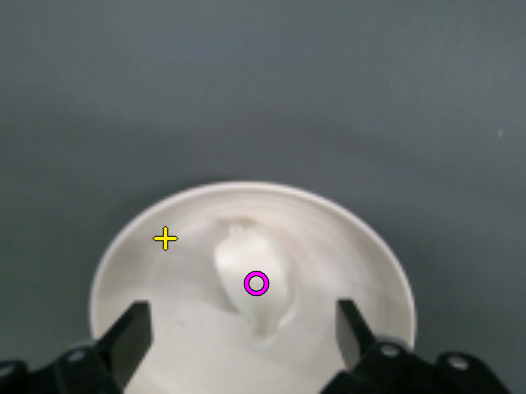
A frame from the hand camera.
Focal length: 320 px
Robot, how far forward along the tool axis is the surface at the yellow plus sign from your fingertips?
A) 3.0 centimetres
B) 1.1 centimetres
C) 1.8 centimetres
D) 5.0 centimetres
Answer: A) 3.0 centimetres
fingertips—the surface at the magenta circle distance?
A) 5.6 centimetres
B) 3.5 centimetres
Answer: B) 3.5 centimetres
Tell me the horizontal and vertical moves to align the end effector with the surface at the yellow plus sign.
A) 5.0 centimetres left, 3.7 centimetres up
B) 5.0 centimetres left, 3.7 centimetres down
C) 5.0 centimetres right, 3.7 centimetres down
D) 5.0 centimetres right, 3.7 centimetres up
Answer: A) 5.0 centimetres left, 3.7 centimetres up
